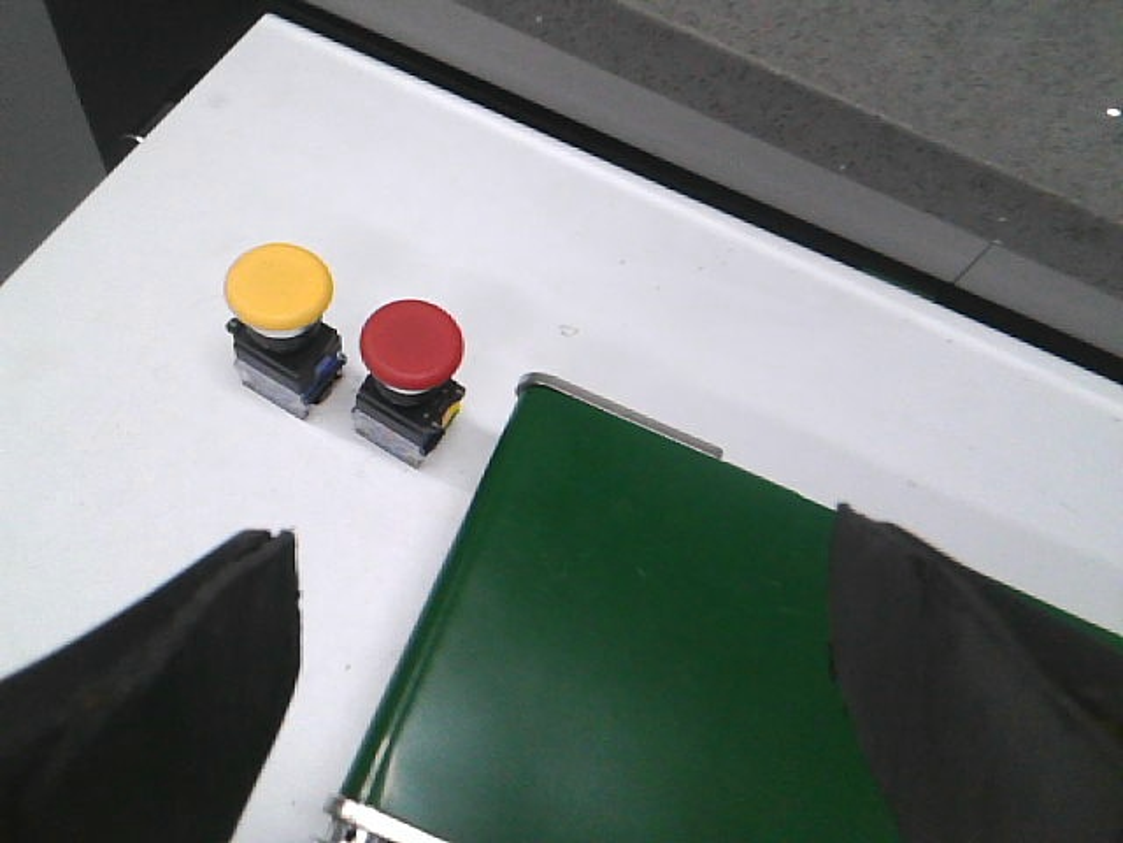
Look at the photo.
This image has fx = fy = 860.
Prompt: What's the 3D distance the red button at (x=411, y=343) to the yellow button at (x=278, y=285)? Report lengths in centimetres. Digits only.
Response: 5.3

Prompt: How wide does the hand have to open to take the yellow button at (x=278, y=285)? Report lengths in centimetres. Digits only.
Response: 3.7

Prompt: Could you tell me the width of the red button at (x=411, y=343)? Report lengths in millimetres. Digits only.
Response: 37

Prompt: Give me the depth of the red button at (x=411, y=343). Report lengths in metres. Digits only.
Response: 0.315

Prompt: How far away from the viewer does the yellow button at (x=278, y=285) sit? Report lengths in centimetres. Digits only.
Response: 31.6

